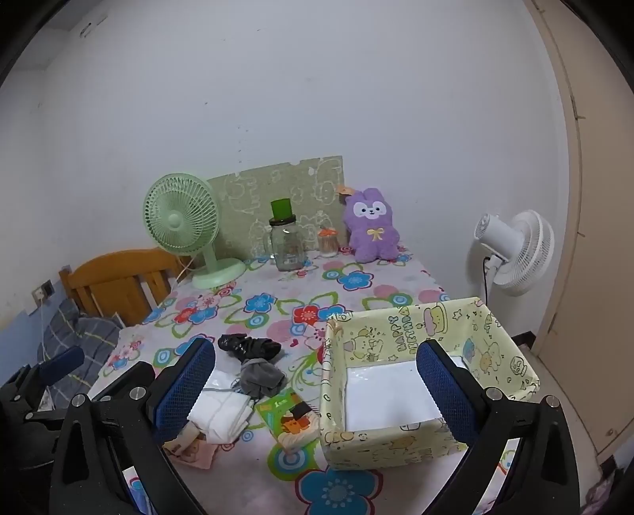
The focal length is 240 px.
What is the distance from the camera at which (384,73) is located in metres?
0.535

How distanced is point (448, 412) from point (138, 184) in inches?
38.55

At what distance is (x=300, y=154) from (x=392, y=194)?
0.998 ft

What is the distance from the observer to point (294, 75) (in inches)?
21.55

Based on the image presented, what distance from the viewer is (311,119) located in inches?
24.05

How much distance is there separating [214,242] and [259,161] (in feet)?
1.010

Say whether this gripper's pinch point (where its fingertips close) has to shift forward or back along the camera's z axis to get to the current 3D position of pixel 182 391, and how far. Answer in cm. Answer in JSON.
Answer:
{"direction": "back", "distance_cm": 5.7}

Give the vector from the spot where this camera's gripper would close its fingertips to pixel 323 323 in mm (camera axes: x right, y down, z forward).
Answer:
(15, 56, 298)

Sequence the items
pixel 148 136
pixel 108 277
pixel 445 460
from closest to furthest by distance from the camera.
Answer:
1. pixel 445 460
2. pixel 148 136
3. pixel 108 277

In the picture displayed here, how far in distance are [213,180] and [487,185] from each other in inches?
36.58

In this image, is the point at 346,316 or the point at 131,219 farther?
the point at 131,219

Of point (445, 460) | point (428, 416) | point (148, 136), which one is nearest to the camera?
point (445, 460)

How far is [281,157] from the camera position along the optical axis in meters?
0.660

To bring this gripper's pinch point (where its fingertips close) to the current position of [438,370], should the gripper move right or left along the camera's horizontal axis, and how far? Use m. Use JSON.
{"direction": "right", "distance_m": 0.050}

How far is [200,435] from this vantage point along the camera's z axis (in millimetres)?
226

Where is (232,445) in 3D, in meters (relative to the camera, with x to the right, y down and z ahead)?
(-0.097, 0.206, 0.224)

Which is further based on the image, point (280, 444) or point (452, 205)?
point (452, 205)

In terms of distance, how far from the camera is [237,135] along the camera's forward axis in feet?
2.056

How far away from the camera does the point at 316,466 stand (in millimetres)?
196

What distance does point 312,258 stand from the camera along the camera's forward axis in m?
0.709

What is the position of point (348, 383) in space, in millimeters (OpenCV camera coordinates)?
(42, 141, 284)

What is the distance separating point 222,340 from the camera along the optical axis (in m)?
0.350

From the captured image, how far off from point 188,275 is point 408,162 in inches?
31.25

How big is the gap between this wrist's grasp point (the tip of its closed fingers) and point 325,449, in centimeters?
9.8

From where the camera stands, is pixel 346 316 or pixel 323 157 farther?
pixel 323 157

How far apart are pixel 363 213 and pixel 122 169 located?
0.876 m

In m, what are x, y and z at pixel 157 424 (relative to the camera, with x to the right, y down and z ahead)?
(-0.049, 0.048, 0.053)
